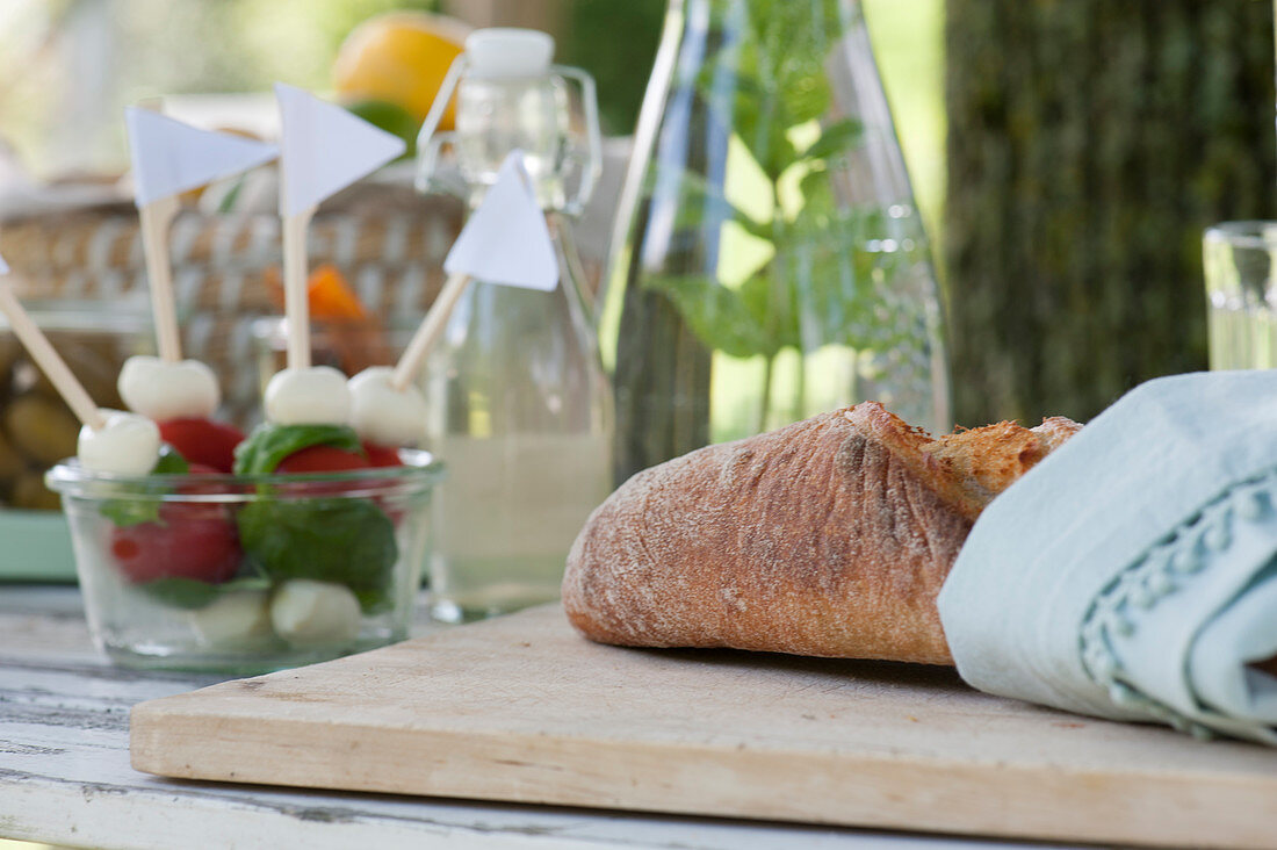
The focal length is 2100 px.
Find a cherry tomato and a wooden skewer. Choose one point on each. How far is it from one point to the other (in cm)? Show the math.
Cherry tomato: at (179, 545), depth ~ 52.4 cm
Wooden skewer: at (161, 274), depth ~ 56.0 cm
Difference in the image plane ~ 7.1 cm
Depth difference = 56.0 - 52.4 = 3.6 cm
Distance = sqrt(difference in the image plane**2 + depth difference**2) = sqrt(7.1**2 + 3.6**2) = 8.0 cm
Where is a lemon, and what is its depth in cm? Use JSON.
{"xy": [399, 60], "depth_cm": 85.3}
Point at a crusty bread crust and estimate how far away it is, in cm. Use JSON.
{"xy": [793, 537], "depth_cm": 46.3}
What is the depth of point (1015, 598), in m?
0.42
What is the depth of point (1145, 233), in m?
1.06
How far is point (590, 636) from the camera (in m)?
0.51
